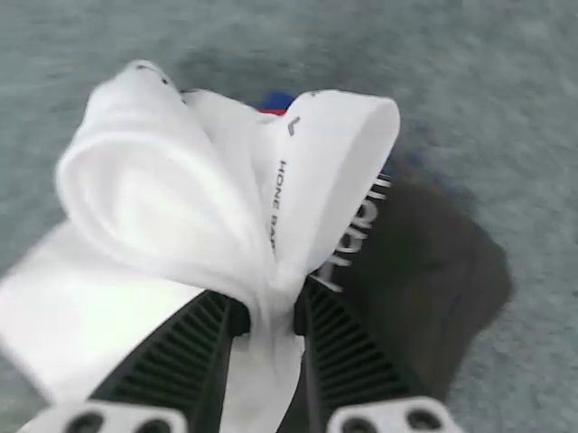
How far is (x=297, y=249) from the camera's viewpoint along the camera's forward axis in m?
0.131

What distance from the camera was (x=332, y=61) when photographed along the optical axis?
10.78 inches

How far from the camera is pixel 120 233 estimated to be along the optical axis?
0.419 feet

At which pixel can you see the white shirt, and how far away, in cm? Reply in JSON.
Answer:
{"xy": [180, 208], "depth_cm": 12.6}

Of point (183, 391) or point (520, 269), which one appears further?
point (520, 269)

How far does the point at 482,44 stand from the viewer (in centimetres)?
27.0

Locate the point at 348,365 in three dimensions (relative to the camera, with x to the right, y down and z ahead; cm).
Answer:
(1.1, 3.4, 9.2)

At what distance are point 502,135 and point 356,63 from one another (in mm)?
104

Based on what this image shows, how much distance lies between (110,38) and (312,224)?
24.4 cm

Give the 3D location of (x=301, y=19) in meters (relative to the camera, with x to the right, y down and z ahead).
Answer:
(0.003, -0.137, 0.282)

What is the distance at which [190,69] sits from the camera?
0.279m

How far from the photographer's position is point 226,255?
126 millimetres

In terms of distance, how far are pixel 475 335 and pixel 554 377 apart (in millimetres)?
51

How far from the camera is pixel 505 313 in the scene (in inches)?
9.17

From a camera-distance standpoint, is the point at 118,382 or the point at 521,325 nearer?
the point at 118,382

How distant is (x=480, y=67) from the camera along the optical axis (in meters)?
0.266

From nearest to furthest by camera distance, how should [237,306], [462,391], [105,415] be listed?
[105,415] < [237,306] < [462,391]

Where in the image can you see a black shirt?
(424, 271)

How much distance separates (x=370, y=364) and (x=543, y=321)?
0.187 meters
